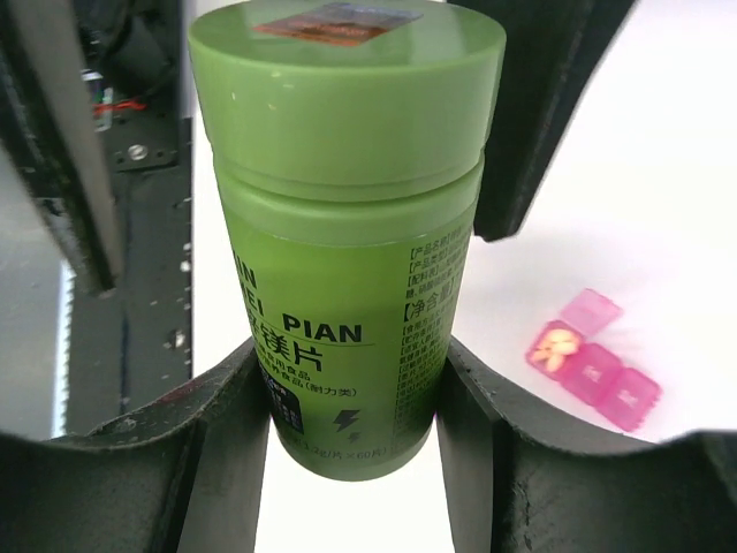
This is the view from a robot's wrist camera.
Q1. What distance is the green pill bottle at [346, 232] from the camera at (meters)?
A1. 0.068 m

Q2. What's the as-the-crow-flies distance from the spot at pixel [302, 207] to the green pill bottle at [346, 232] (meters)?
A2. 0.007 m

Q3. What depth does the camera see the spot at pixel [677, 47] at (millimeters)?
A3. 364 mm

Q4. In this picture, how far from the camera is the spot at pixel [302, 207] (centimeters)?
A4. 6.6 cm

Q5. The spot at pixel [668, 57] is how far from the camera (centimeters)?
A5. 36.4 cm

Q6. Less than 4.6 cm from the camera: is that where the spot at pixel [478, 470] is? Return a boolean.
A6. false

